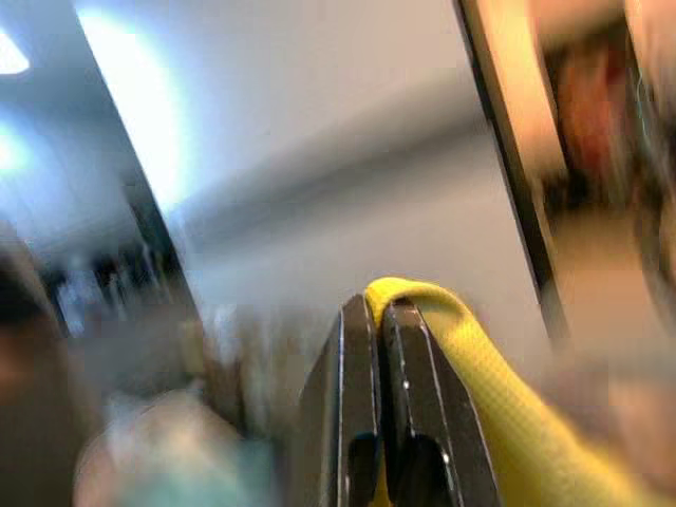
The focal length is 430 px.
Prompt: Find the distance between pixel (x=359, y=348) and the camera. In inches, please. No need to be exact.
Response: 3

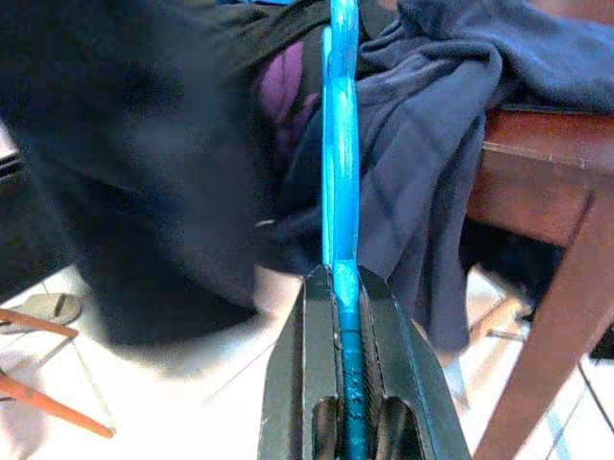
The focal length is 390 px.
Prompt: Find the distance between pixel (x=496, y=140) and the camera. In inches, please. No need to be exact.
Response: 9

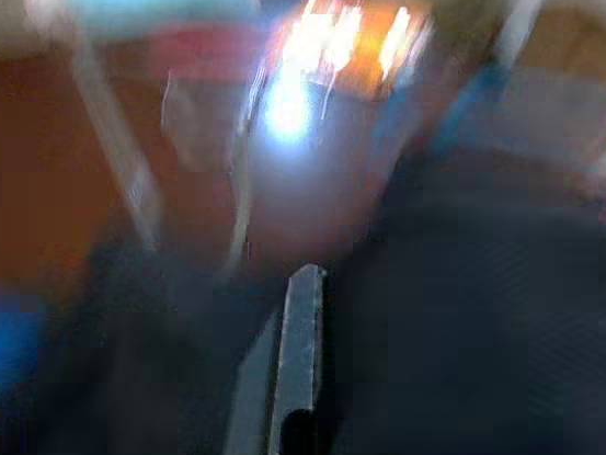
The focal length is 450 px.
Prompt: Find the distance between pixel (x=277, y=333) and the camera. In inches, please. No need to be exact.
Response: 3

